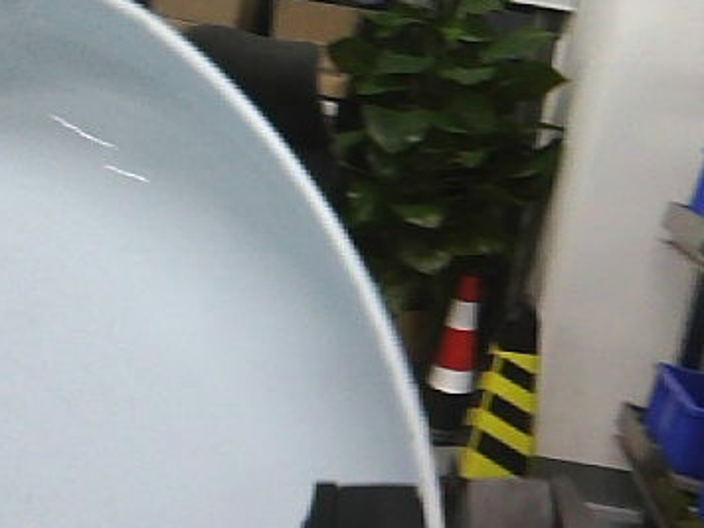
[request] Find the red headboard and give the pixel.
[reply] no red headboard in view
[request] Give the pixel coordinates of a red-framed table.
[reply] not in this picture
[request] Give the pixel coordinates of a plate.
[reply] 62,434
